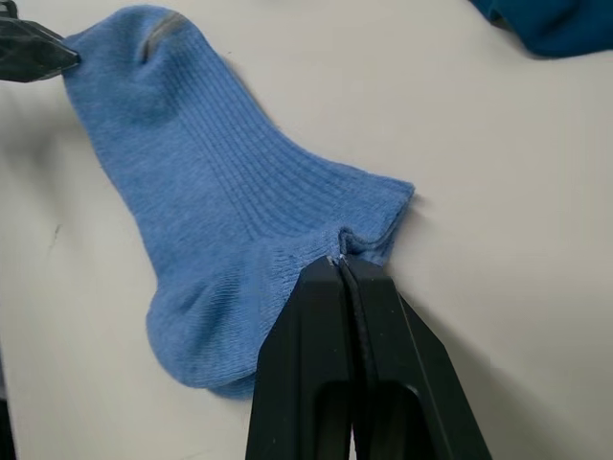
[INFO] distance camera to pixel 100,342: 16cm.
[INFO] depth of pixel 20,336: 17cm.
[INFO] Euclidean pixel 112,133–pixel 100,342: 11cm.
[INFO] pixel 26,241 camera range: 20cm.
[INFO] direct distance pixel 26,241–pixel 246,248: 15cm.
